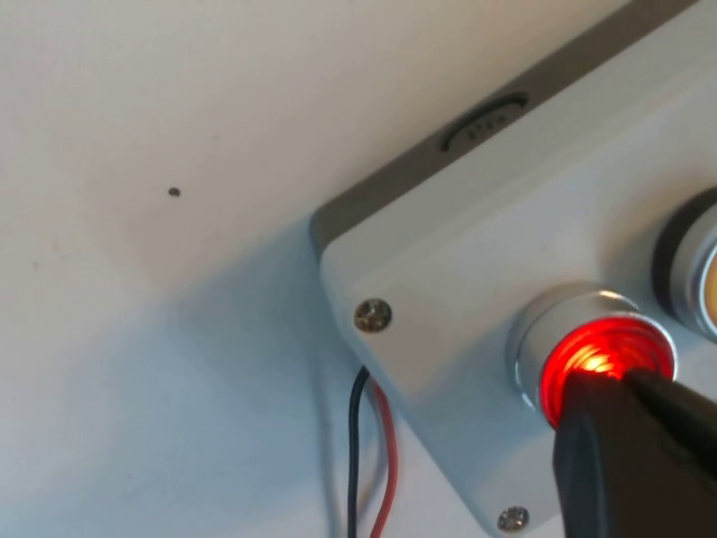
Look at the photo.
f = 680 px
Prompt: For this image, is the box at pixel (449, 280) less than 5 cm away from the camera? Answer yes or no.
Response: No.

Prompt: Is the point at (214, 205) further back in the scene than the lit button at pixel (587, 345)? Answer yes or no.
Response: Yes.

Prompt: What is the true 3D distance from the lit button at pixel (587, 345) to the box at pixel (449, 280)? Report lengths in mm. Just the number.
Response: 25

